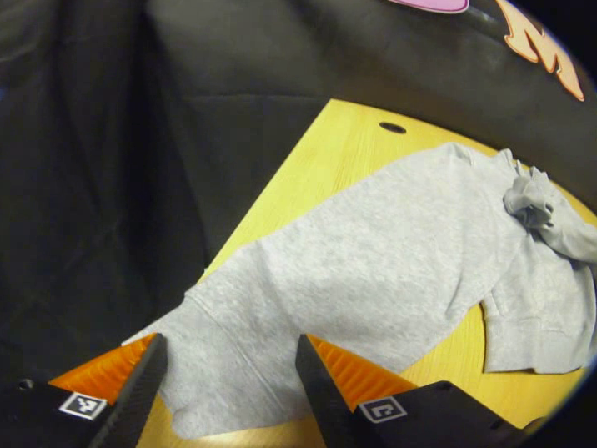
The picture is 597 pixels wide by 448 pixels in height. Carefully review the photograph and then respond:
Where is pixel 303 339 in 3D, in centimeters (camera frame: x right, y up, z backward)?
(0.6, -7.3, -13.9)

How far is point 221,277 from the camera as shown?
0.177 meters

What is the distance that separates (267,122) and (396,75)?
0.328 meters

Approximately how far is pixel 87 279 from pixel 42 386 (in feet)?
1.368

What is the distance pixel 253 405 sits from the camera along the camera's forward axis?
11.5 cm

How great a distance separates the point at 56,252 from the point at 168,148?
1.231 feet

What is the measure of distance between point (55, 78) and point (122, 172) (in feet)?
0.801

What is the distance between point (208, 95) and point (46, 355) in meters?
0.693

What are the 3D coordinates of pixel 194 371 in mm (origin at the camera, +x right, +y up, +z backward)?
(-55, -97, -123)

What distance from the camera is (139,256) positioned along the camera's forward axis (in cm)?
49.6

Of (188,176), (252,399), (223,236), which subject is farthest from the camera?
(223,236)

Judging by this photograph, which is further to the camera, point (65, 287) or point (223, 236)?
point (223, 236)

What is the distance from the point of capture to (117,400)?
0.195 feet

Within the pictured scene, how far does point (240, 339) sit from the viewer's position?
145 millimetres

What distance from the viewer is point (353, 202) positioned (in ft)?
0.867

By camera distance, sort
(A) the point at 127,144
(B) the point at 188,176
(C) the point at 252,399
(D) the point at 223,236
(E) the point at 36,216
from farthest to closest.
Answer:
(D) the point at 223,236, (B) the point at 188,176, (A) the point at 127,144, (E) the point at 36,216, (C) the point at 252,399

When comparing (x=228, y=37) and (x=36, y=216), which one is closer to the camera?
(x=36, y=216)

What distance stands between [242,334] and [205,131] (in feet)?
1.894

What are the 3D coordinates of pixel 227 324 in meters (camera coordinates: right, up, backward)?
(-0.042, -0.071, -0.150)

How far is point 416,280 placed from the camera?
7.81 inches

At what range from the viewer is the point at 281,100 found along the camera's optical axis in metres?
0.544

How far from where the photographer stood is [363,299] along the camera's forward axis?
18.0cm

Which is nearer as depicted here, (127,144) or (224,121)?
(127,144)
